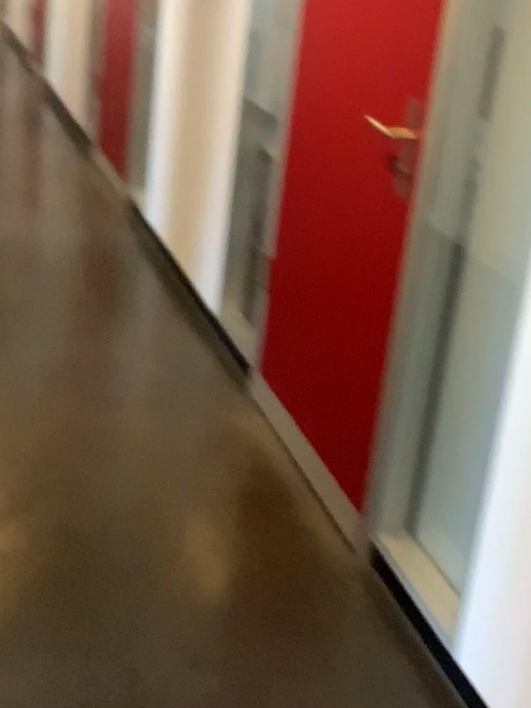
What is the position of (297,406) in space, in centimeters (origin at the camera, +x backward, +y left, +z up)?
(-312, -9, -14)

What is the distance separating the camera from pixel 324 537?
286cm

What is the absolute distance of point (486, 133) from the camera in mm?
2422

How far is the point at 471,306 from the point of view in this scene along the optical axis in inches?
98.0

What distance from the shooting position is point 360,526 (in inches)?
114

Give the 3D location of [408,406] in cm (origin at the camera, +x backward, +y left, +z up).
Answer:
(-269, -34, -13)

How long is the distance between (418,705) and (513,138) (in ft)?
3.91

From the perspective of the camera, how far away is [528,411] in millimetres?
1994

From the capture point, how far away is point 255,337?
11.0ft

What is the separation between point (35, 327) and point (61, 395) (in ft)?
1.90

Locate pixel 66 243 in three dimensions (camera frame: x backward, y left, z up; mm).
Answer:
(-4912, 853, 478)

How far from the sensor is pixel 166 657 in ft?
7.88

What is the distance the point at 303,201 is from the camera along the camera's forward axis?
9.49ft

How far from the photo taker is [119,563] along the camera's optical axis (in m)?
2.70
